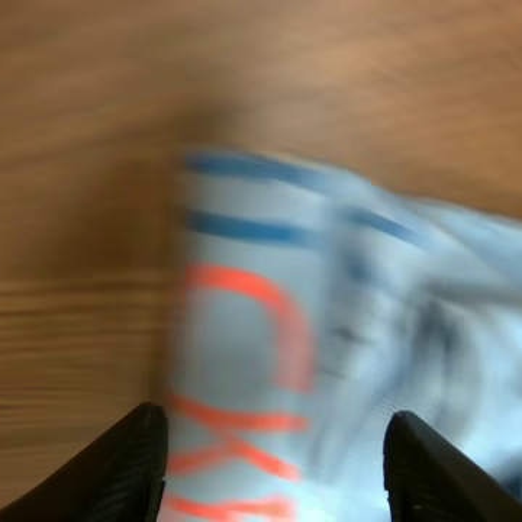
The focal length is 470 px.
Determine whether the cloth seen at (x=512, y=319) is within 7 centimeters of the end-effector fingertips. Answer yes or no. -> No
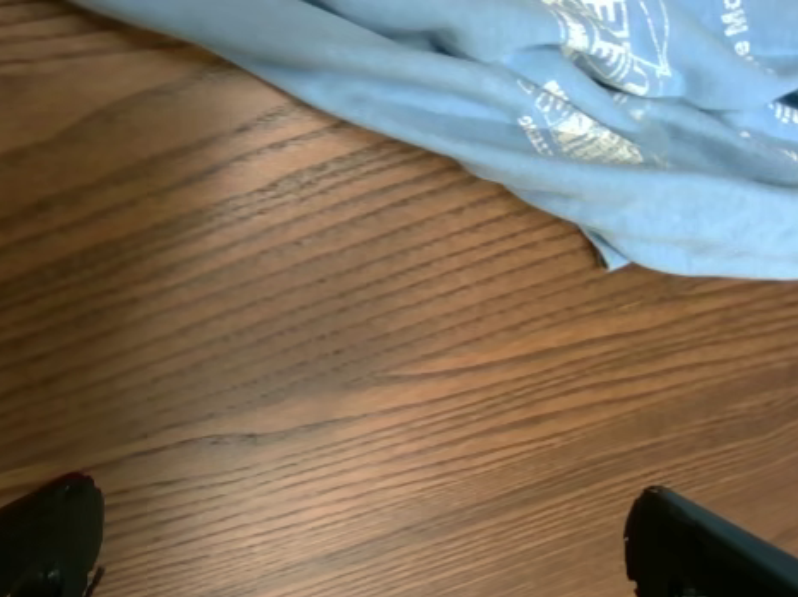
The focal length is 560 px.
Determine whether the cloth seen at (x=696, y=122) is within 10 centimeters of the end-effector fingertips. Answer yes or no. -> No
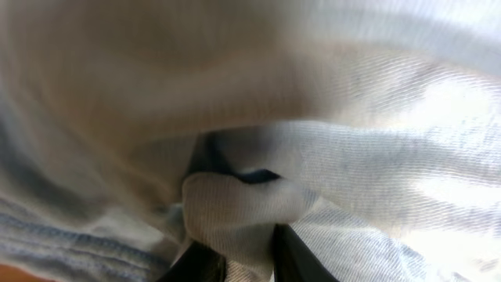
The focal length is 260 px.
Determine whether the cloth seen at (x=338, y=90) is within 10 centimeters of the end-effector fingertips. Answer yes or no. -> Yes
